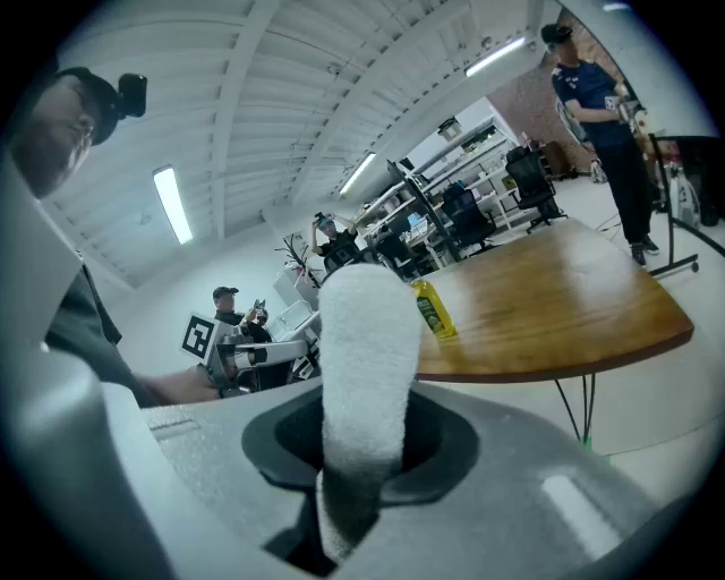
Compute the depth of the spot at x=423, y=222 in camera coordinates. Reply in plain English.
The range from the camera to the spot at x=423, y=222 is 2.77 meters.

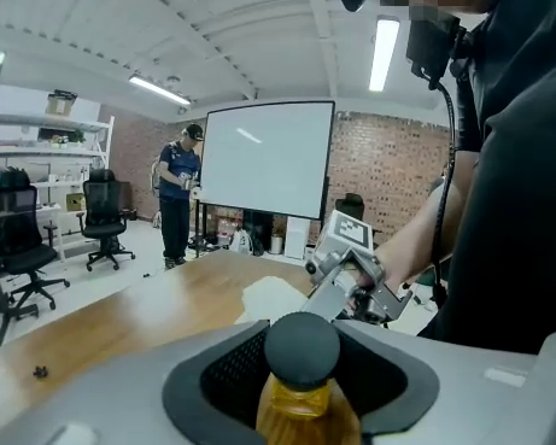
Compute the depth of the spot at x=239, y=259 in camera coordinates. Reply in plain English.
The range from the camera to the spot at x=239, y=259 is 0.66 meters.

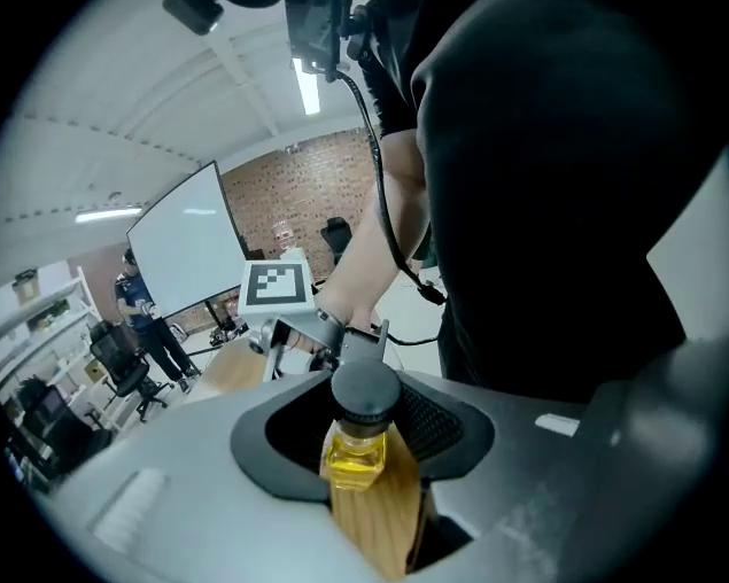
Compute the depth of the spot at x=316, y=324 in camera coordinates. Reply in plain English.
The range from the camera to the spot at x=316, y=324 is 0.15 meters.

